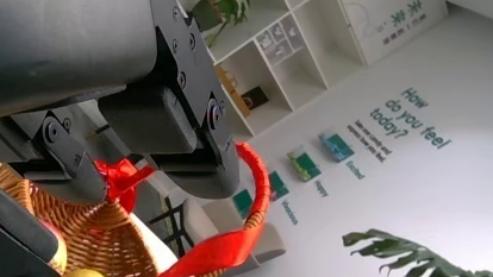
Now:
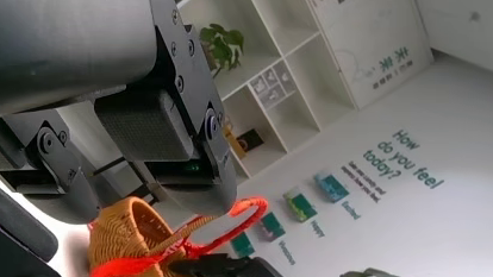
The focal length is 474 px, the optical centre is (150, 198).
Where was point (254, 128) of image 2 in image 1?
[259, 86]
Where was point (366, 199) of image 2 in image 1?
[371, 158]
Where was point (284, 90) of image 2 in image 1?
[291, 46]
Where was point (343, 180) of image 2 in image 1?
[349, 139]
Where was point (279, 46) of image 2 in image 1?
out of view
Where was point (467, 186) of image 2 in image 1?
[475, 146]
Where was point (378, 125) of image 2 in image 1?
[386, 82]
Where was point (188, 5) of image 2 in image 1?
out of view
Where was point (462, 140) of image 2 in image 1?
[472, 99]
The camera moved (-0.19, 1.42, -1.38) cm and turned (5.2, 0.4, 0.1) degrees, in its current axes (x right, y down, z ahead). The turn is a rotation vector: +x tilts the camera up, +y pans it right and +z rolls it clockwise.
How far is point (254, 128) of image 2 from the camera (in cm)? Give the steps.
Match in image 1: (259, 86)
Lens distortion: small
With the camera's turn undone = (259, 86) rotated by (-5.2, -0.4, -0.1) degrees = (254, 131)
Shift in y = 131 − 128 = 3 px, too small to triangulate
Depth by eye ≈ 432.1 cm
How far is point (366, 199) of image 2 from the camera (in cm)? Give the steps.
Match in image 1: (371, 158)
Lens distortion: small
With the camera's turn undone = (371, 158) rotated by (-5.2, -0.4, -0.1) degrees = (366, 201)
Shift in y = 201 − 199 = 2 px, too small to triangulate
Depth by eye ≈ 338.4 cm
